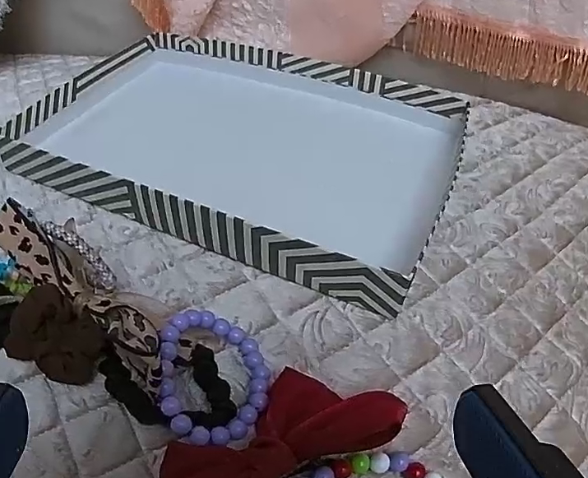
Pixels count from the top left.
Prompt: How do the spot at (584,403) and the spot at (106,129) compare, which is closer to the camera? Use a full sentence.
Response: The spot at (584,403) and the spot at (106,129) differ in depth, and the closer of them is the spot at (584,403).

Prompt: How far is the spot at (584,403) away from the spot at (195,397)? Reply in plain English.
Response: Straight-line distance, the spot at (584,403) to the spot at (195,397): 0.216 metres.

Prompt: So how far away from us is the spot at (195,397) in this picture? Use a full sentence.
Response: From the lens, the spot at (195,397) is about 0.241 metres away.

